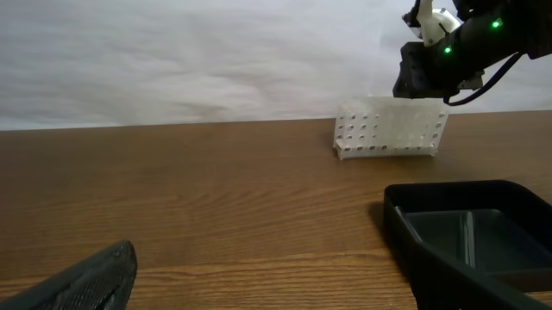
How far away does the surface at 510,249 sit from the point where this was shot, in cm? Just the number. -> 31.4
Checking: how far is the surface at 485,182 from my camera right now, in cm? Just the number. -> 35.6
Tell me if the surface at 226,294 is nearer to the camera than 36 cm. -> yes
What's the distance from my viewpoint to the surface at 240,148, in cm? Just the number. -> 52.8
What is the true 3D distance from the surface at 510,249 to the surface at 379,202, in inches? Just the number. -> 5.8
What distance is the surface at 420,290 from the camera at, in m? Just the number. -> 0.088
